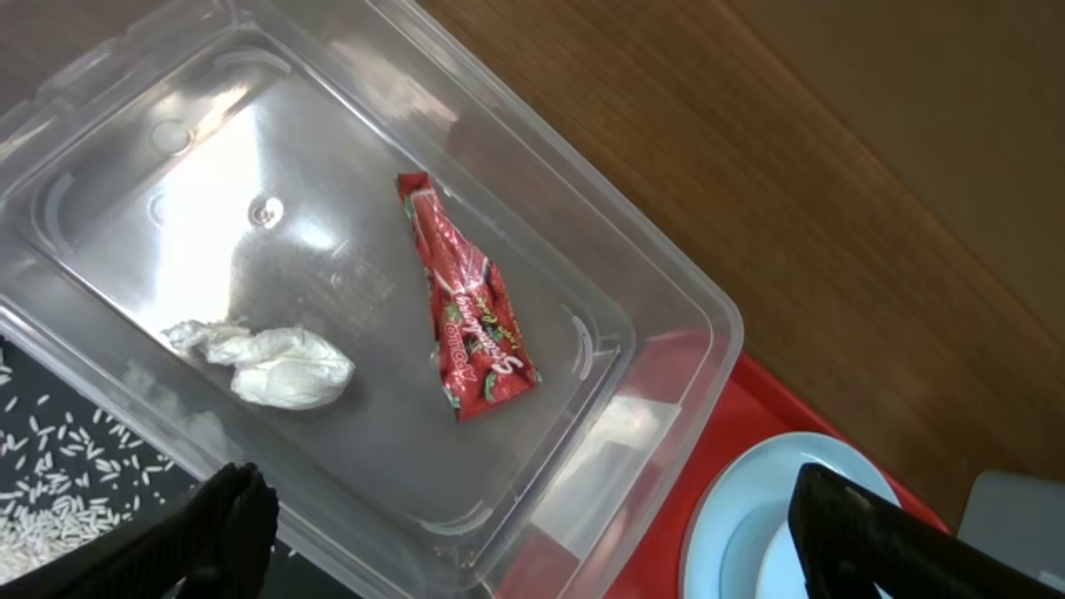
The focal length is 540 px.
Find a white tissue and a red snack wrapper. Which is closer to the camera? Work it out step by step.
White tissue: pixel (293, 371), depth ≈ 24.7 cm
Red snack wrapper: pixel (490, 373), depth ≈ 29.6 cm
Comparison: 24.7 < 29.6
Closer: white tissue
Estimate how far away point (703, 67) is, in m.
0.41
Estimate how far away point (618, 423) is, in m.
0.28
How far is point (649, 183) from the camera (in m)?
0.37
